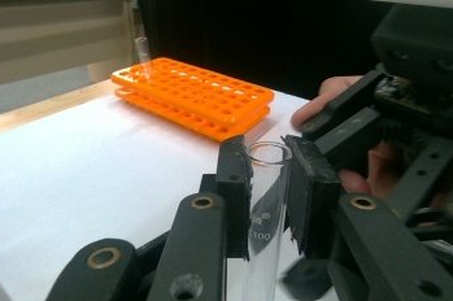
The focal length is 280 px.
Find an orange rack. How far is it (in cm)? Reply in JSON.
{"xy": [214, 103], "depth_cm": 38.8}
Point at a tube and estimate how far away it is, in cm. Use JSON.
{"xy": [269, 153], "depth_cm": 10.3}
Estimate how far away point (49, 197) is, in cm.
29.0
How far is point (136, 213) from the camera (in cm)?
28.1
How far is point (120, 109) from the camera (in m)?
0.455
